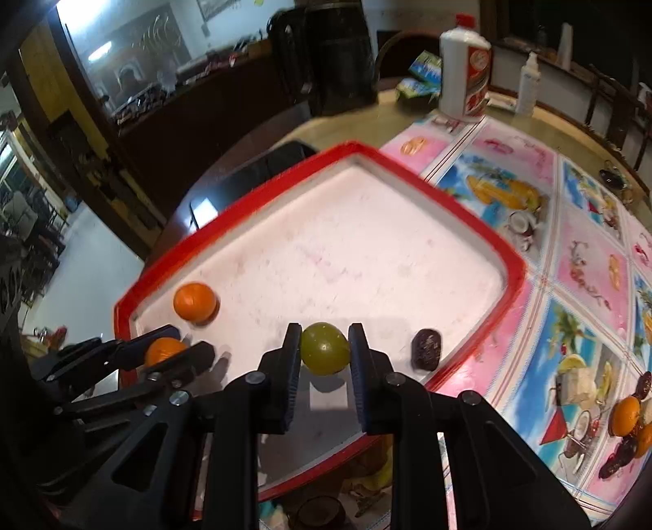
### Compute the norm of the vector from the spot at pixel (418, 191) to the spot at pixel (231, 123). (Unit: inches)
Looks like 43.7 in.

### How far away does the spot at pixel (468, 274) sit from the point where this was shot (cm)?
Maybe 16.7 cm.

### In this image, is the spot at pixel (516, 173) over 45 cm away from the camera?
no

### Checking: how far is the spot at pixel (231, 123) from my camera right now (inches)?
That's 38.3 in.

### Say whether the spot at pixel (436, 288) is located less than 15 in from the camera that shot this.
yes

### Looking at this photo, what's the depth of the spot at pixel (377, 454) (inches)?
It's about 4.7 in away.

